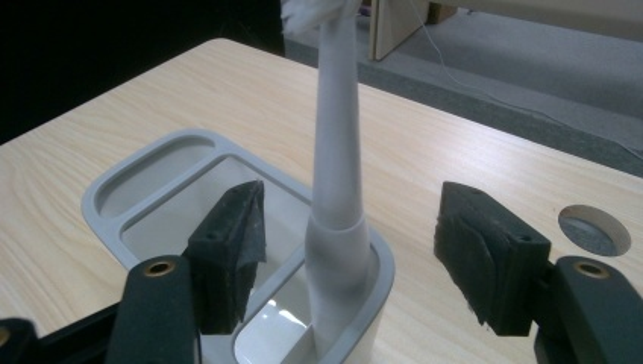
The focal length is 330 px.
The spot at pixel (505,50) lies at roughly 71.4 in from the camera.
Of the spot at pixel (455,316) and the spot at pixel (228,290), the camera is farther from the spot at pixel (455,316).
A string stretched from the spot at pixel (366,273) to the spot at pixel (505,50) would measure 83.2 in.
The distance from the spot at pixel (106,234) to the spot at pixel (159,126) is 10.4 in.
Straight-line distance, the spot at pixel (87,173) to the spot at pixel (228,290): 13.4 in.
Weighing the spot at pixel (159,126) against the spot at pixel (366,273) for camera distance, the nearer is the spot at pixel (366,273).
